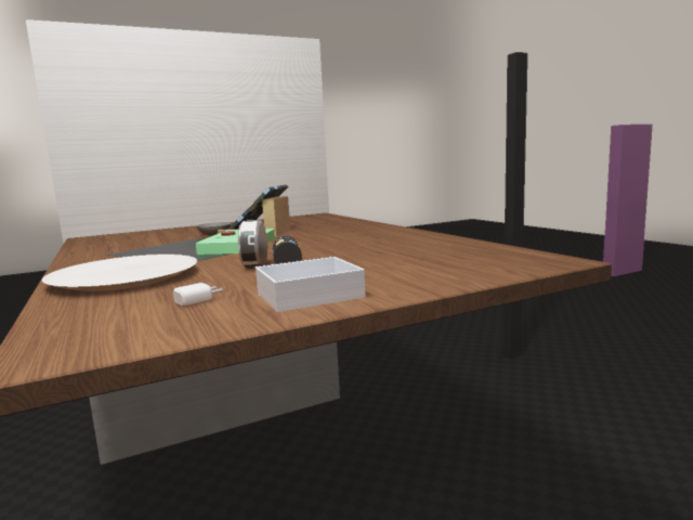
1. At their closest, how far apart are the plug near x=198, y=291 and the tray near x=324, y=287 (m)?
0.048 metres.
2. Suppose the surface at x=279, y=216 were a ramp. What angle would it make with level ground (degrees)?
90°.
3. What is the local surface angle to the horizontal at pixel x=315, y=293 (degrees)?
90°.
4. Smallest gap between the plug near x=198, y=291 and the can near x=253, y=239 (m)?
0.144 metres.
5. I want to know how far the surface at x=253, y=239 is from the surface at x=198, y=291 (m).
0.197 metres.
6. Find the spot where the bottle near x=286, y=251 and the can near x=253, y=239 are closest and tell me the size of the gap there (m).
0.009 metres.
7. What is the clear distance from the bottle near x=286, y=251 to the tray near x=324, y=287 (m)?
0.114 metres.
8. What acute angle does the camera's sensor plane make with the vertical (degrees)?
11°.
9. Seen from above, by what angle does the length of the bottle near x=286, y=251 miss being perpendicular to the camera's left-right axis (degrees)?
9°.
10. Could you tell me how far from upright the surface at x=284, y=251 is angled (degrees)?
1°.
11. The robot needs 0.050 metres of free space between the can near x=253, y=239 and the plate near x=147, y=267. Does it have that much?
Yep.
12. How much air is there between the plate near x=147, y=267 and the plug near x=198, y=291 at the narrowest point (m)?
0.106 metres.
